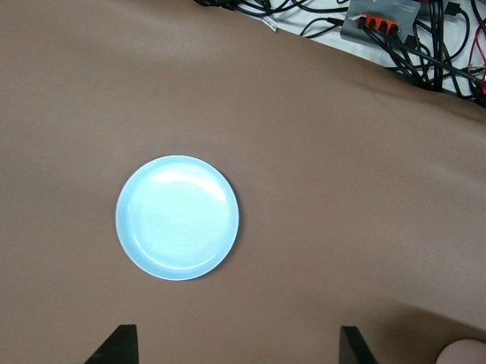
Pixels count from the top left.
Sighting down the gripper, is the blue plate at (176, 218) within 50 mm of that line?
no
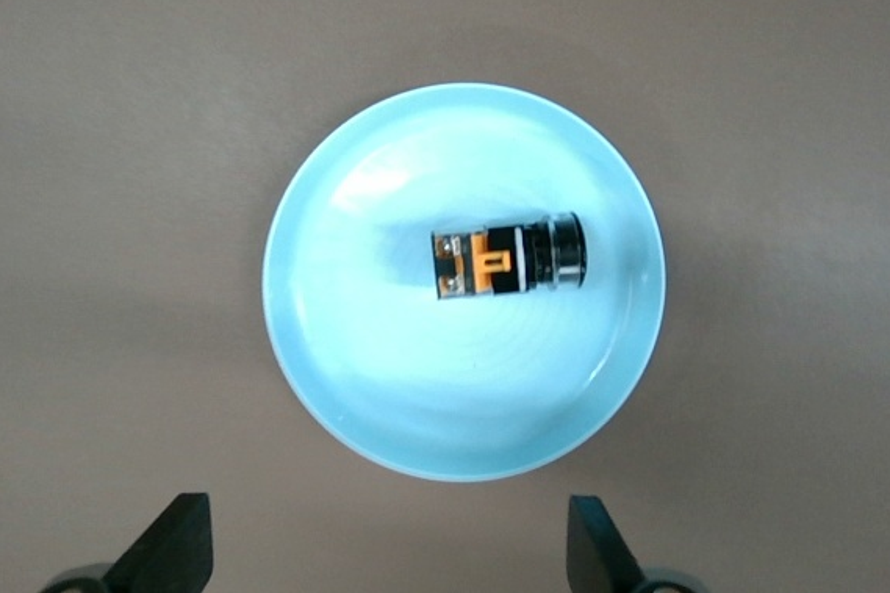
Sighting down the gripper, is the blue plate at (329, 371) within 28 mm of that line?
no
